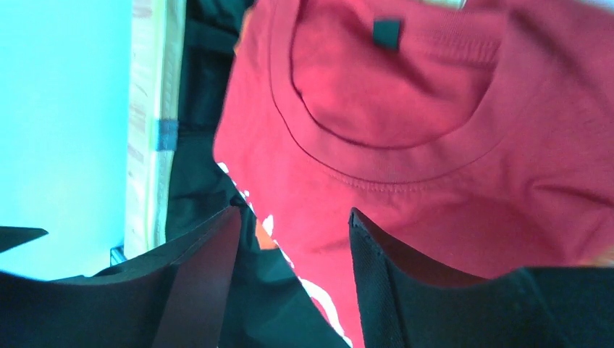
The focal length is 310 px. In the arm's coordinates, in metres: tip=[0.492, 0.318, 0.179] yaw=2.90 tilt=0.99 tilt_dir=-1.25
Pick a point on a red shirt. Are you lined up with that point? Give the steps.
Red shirt: at (405, 109)
Going straight down, the gripper lands at: (352, 198)
Gap right in the picture ~ 0.030 m
Gap up in the picture ~ 0.052 m
Picture right, in the arm's axes = (cos(yaw), sin(yaw)) = (cos(2.90), sin(2.90)) = (-0.971, 0.239)
Picture up, in the arm's axes = (-sin(yaw), cos(yaw)) = (-0.239, -0.971)
Move = gap right * picture right + gap up * picture up = 0.030 * (-0.971, 0.239) + 0.052 * (-0.239, -0.971) = (-0.042, -0.043) m
Goal = tip + move = (0.492, 0.318) + (-0.042, -0.043) = (0.450, 0.275) m
Length of the move = sqrt((-0.042)**2 + (-0.043)**2) = 0.060 m
Lined up (within 0.02 m)? 0.060 >= 0.02, so no
